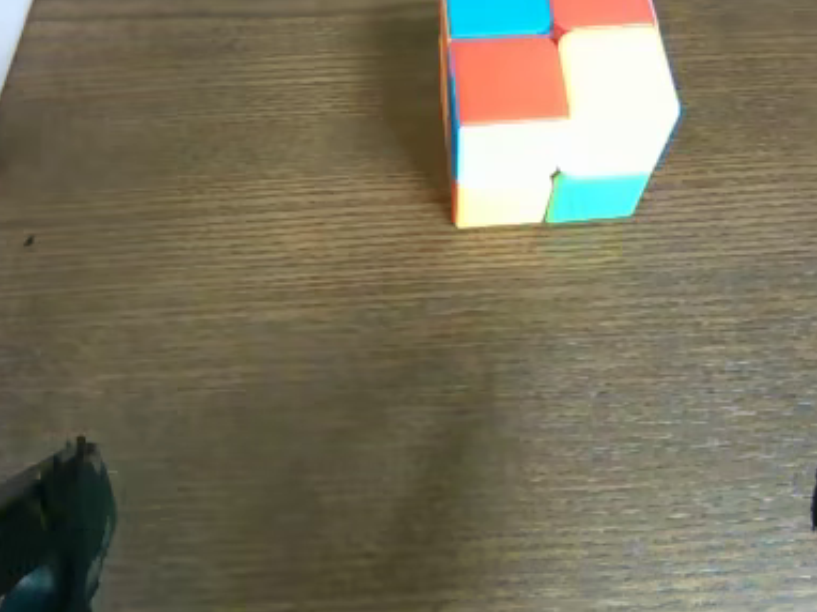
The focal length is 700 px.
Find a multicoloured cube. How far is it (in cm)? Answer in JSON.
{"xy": [559, 82], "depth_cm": 15.5}
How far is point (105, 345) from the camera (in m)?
0.176
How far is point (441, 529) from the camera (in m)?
0.158
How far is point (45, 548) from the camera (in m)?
0.082
